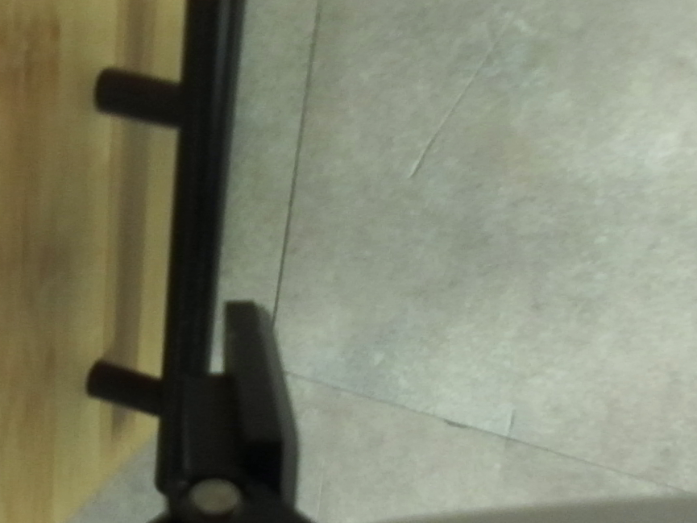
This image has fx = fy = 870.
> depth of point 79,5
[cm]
18.0 cm
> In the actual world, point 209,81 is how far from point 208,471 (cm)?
9.4 cm
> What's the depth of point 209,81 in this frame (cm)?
17.9 cm
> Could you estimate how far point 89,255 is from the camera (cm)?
20.6 cm
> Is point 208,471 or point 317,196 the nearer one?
point 208,471
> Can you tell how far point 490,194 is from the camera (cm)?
26.0 cm
